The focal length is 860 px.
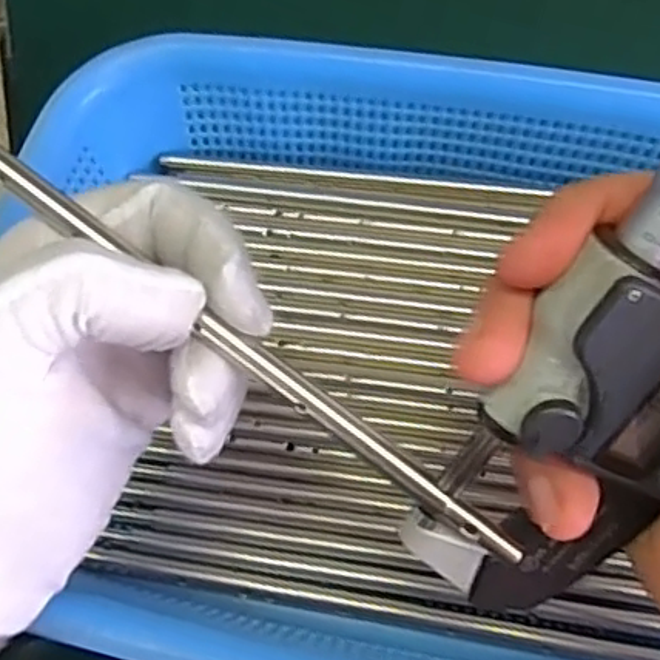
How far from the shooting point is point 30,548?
0.667 feet

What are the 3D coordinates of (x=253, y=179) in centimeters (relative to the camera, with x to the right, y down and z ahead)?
(-3.1, -6.2, 34.7)

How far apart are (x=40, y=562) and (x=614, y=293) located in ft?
0.474

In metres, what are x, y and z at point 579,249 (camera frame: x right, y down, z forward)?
(0.049, -0.016, 0.170)

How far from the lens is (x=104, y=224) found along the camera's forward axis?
21.0 centimetres

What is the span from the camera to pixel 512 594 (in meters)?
0.216

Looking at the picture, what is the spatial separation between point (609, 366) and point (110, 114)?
0.222 m

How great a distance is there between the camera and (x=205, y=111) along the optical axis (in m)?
0.338

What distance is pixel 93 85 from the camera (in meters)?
0.308

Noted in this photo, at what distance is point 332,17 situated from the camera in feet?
2.448

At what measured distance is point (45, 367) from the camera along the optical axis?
186mm

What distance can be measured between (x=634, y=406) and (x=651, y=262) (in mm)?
29

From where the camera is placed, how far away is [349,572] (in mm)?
305

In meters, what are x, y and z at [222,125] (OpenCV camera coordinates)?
(-0.044, -0.084, 0.346)

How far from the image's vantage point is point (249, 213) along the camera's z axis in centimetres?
33.7
